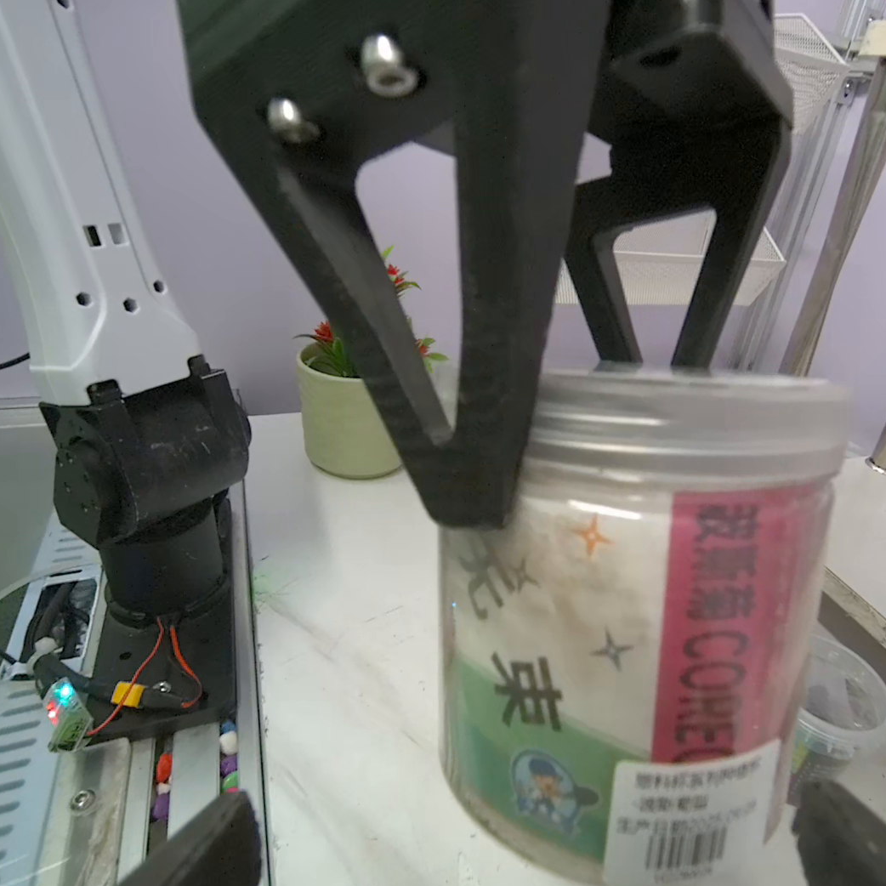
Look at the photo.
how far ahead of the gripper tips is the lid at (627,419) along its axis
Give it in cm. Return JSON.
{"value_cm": 1.9}
